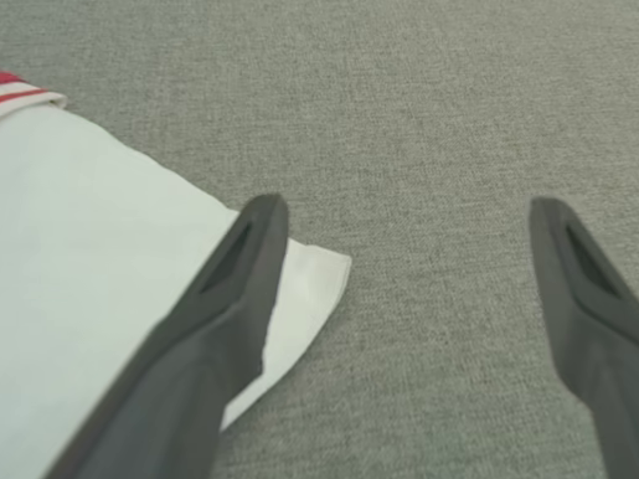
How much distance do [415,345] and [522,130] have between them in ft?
0.31

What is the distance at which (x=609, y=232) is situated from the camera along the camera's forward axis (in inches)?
7.02

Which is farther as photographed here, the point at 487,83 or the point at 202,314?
the point at 487,83

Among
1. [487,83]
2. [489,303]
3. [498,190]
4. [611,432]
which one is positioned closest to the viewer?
[611,432]

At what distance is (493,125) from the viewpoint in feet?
0.68

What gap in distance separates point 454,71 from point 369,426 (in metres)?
0.14

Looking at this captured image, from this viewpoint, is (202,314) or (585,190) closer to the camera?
(202,314)

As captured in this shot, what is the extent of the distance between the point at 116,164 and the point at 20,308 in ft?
0.16

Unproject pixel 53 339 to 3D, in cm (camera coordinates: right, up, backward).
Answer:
(-6.2, -2.3, -15.5)

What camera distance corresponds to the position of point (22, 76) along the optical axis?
22.1 cm

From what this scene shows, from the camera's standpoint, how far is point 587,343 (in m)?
0.08

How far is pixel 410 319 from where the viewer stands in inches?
6.33

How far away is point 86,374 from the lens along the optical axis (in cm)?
15.0

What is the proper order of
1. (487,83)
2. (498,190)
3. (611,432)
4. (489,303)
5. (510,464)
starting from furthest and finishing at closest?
(487,83) > (498,190) > (489,303) > (510,464) > (611,432)

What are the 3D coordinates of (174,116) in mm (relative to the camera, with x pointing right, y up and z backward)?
(-48, 41, -208)

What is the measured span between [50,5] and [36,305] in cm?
15.3

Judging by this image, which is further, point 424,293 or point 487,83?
point 487,83

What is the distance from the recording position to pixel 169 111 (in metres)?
0.21

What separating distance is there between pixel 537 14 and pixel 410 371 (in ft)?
0.61

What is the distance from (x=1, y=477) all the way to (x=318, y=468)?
0.07 m

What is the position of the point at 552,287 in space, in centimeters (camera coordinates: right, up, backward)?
(3.5, -0.7, -9.1)

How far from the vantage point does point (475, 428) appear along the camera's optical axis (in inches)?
5.67

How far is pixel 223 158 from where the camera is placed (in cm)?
19.6
